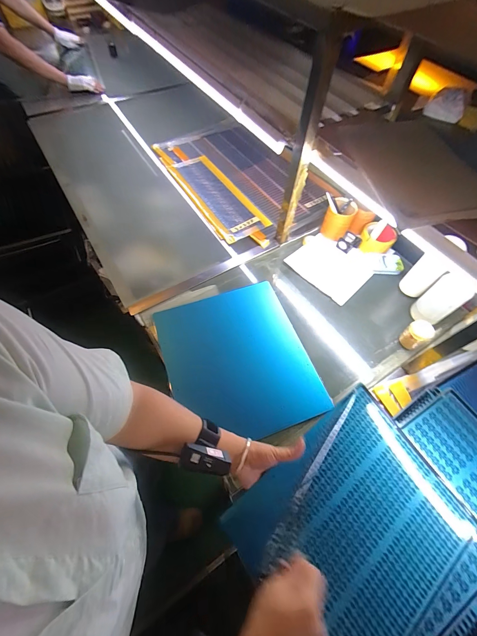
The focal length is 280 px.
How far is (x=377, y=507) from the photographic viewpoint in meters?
0.506

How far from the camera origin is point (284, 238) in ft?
2.827

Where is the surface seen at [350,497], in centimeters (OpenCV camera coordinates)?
(20.3, 32.5, 50.3)

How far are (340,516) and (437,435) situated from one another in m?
0.289

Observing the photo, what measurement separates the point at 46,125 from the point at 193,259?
733 mm

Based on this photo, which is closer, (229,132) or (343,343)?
(343,343)

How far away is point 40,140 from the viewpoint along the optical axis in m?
1.054

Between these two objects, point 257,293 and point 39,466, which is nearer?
point 39,466

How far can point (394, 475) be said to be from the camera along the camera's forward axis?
1.750ft

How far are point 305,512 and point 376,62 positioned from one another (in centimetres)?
222.2

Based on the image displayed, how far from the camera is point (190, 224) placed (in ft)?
3.491

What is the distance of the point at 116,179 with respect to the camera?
1175 millimetres

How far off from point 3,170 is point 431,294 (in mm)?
1900

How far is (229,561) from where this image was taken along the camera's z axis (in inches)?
34.69

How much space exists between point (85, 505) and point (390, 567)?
53.6 centimetres

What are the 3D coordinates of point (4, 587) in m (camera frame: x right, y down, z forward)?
(-0.133, 0.154, 0.158)

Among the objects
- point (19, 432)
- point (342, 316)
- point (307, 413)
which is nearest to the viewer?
point (19, 432)

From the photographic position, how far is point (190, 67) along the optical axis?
0.842m

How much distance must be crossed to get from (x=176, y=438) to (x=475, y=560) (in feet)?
1.921

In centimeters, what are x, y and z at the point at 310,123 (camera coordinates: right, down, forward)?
(15.2, -41.1, 58.7)

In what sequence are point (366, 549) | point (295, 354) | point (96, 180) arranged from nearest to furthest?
point (366, 549) < point (295, 354) < point (96, 180)

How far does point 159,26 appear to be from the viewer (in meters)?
0.849

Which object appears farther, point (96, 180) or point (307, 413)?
point (96, 180)
